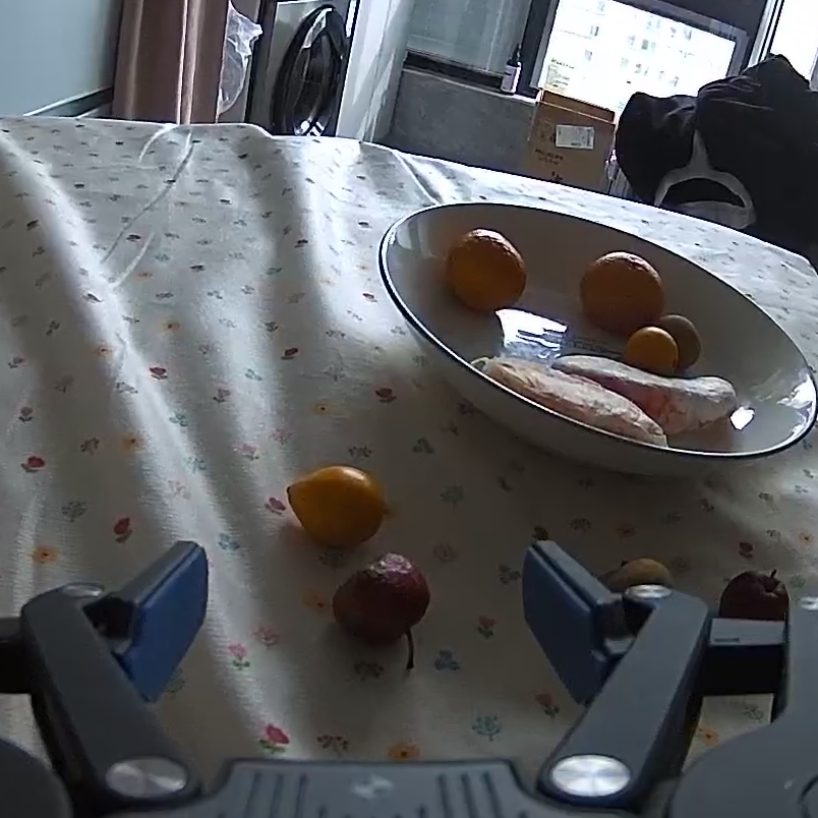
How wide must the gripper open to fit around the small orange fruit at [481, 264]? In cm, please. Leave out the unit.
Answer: 4.0
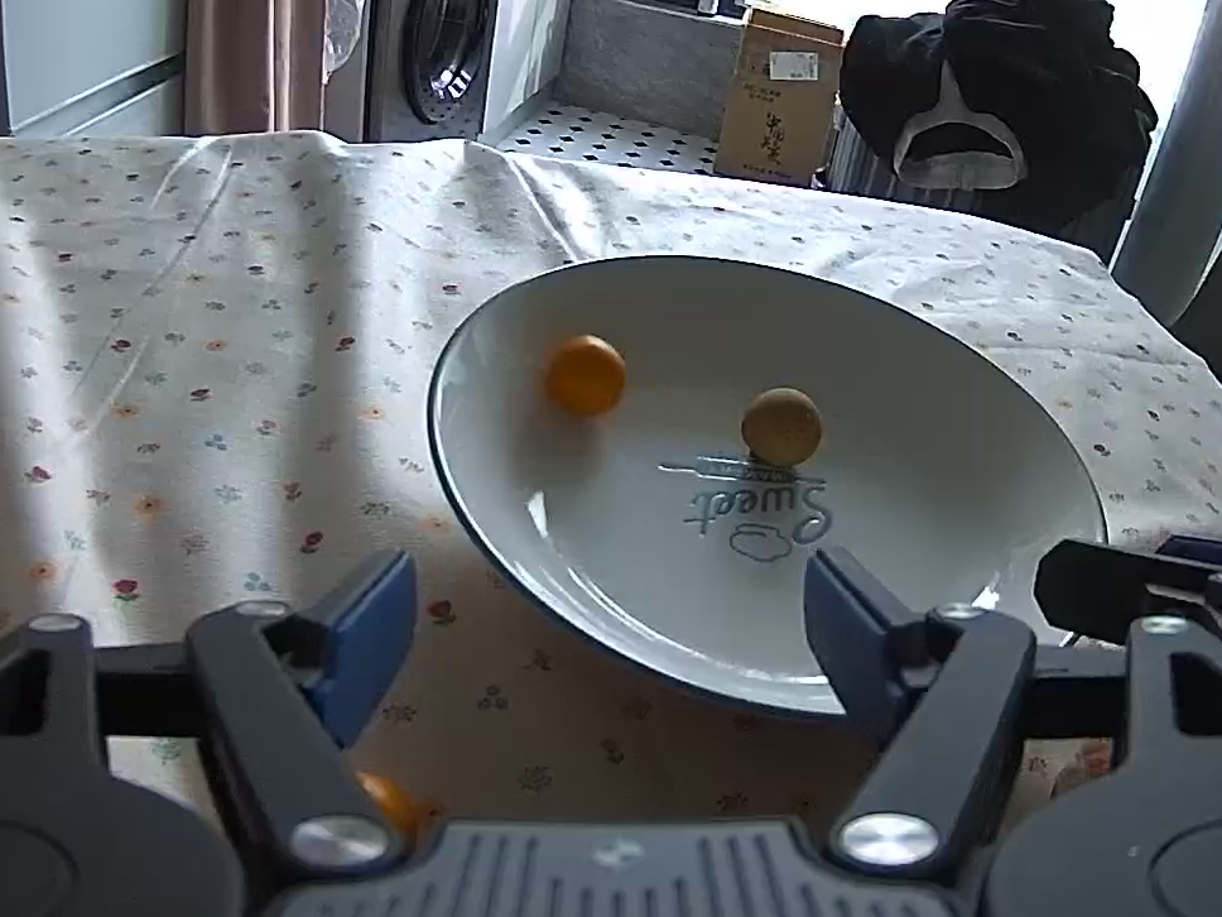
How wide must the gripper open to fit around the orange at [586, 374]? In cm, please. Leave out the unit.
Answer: 2.6
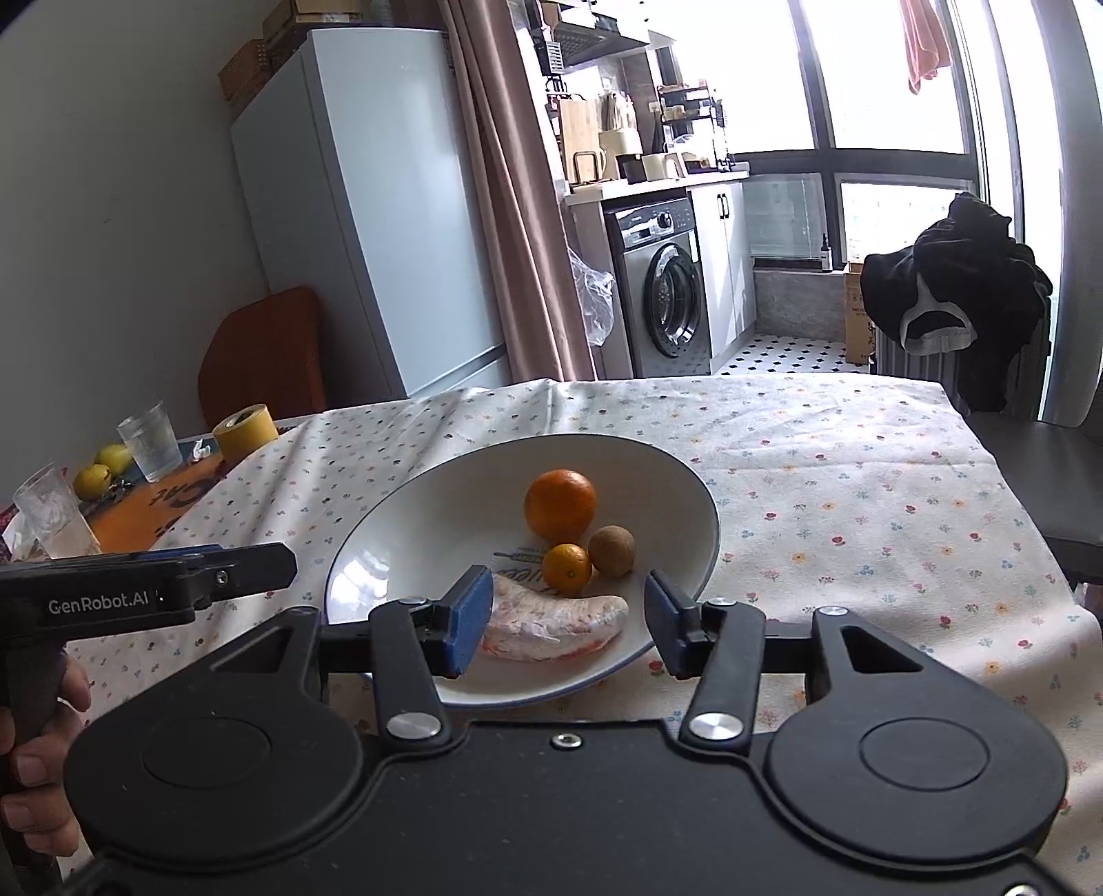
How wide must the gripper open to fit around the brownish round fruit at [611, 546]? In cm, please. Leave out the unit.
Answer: 2.4
